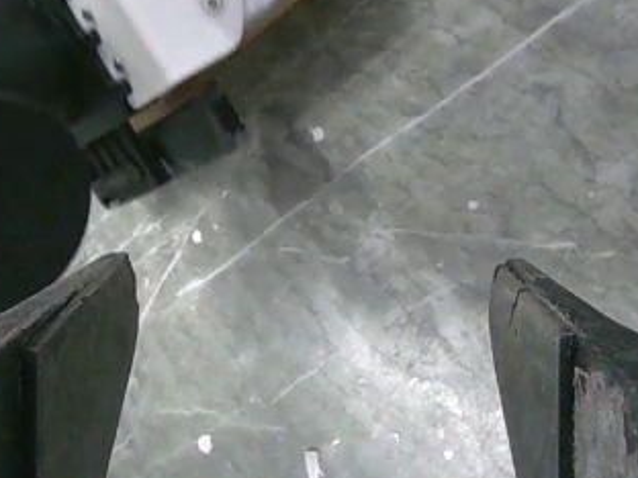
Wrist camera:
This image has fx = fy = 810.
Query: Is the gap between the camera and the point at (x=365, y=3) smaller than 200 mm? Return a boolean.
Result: false
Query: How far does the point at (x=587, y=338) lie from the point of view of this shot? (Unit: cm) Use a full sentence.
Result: Looking through the camera, the point at (x=587, y=338) is about 10.0 cm away.
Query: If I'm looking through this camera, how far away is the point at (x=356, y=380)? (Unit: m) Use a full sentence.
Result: From where the picture was taken, the point at (x=356, y=380) is about 0.342 m away.
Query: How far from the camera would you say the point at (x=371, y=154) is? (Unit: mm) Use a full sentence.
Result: The point at (x=371, y=154) has a depth from the camera of 360 mm.
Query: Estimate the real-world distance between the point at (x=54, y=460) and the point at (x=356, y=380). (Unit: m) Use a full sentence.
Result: In the real scene, the point at (x=54, y=460) and the point at (x=356, y=380) are separated by 0.240 m, point to point.
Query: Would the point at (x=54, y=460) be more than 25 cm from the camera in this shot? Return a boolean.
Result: false
